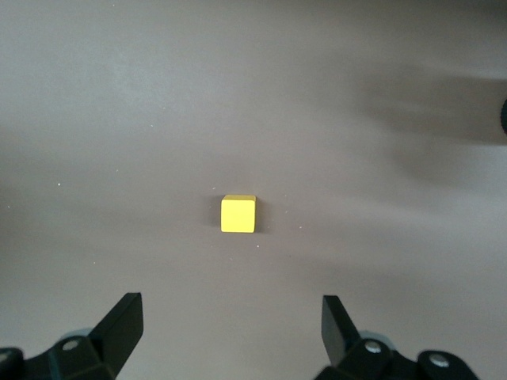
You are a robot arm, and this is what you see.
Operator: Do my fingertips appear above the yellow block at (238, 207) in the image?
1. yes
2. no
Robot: 2.
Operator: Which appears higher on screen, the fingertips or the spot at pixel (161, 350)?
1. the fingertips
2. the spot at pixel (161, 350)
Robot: 1.
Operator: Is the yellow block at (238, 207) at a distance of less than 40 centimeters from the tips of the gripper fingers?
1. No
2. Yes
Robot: 2.
